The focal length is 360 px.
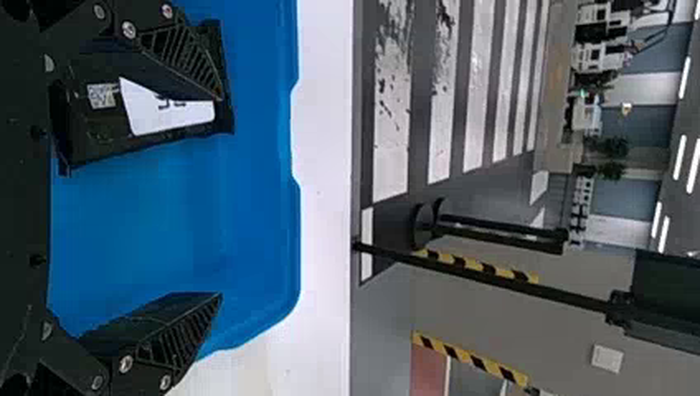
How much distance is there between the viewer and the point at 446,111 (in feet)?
8.77

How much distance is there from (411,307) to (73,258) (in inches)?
100.81

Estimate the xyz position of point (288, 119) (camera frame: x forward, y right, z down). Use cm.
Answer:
(29.8, -5.2, -6.4)

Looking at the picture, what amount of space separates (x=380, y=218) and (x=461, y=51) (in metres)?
1.58

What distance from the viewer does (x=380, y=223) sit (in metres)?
2.10

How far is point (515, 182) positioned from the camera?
16.291 ft

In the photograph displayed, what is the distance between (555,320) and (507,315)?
0.871 feet

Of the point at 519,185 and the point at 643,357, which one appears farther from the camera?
the point at 519,185

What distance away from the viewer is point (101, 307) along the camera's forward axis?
260 millimetres

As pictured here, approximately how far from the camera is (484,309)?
2306 millimetres

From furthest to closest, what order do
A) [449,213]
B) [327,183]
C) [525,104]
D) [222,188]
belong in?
[525,104], [449,213], [327,183], [222,188]

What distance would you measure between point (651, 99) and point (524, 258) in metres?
11.73

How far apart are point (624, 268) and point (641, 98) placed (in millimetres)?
11454

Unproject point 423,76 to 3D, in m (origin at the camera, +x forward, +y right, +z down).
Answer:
(2.301, 0.471, -0.776)

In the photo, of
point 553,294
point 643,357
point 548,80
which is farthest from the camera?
point 548,80

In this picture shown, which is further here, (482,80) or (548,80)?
(548,80)

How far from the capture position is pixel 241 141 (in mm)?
311

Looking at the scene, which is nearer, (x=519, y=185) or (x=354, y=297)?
(x=354, y=297)

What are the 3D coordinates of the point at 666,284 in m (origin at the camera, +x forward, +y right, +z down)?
(1.206, 1.076, 0.301)

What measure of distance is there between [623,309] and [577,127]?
789.5 centimetres

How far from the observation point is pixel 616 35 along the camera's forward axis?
7765 mm

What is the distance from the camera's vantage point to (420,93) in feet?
7.51

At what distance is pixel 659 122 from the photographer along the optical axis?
10.73m
